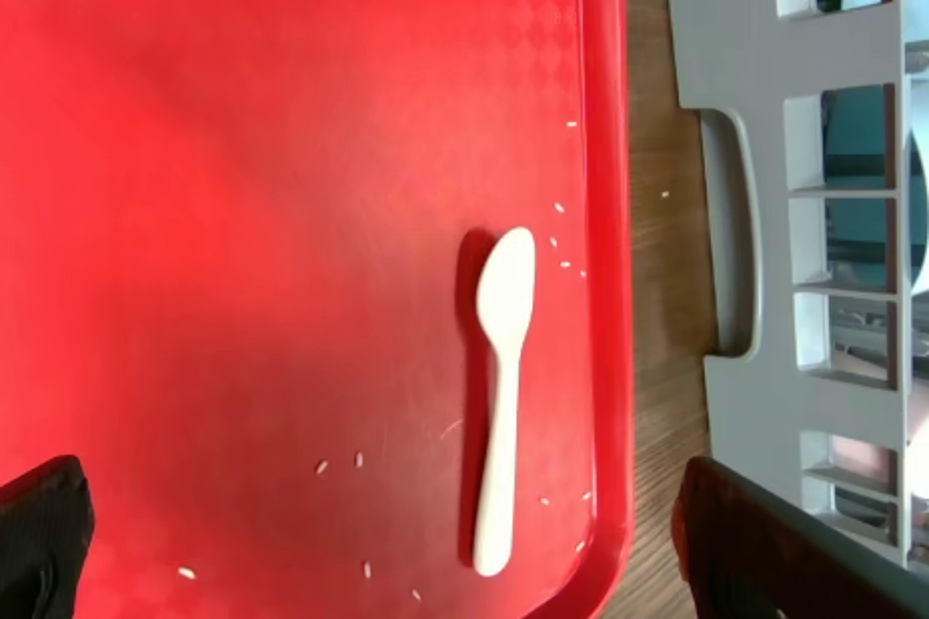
[INFO] gap fingertips the red tray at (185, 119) (mm): 148
[INFO] Euclidean distance to the spoon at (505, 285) from fingertips (mm): 190
